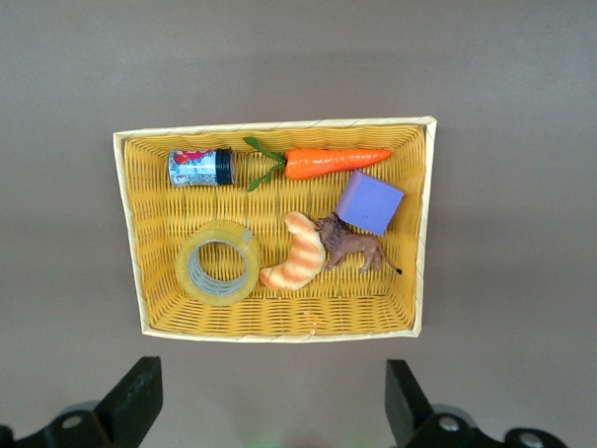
(1) Which one is closer up, the spot at pixel (378,188) or the spot at pixel (170,228)?
Solution: The spot at pixel (378,188).
(2) Work out how far the spot at pixel (378,188) is from the spot at pixel (10,18). Report lengths in cm.
Solution: About 52.4 cm.
(3) The spot at pixel (247,330) — depth? Report lengths in cm.
Solution: About 54.3 cm.
(4) Tell me the distance between the camera and the spot at pixel (10,18). Report lengths in cm.
Solution: About 50.0 cm.
(5) Compute the depth of the spot at pixel (441,172) in camera coordinates. Report lengths in cm.
Solution: About 53.1 cm.
(6) Guess how far the spot at pixel (219,199) is from the lens. Report lengths in cm.
Solution: About 54.5 cm.
(7) What's the depth to the spot at pixel (417,324)? Report lengths in cm.
Solution: About 50.8 cm.
(8) dist the spot at pixel (441,172) to the spot at pixel (417,324)? Report lengths in cm.
Solution: About 21.2 cm.
